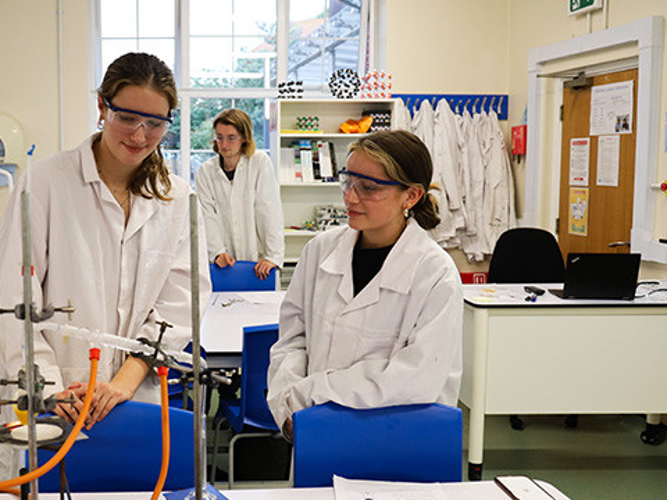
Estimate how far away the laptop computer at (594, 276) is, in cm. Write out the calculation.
Endpoints: (564, 276), (638, 276)
Physical size ≈ 30.3 cm
Size in pixels = 638 - 564 = 74 px
Focal length ≈ 880 px
Depth = focal length × physical size / size in pixels = 880 × 30.3 / 74 = 360.3 cm
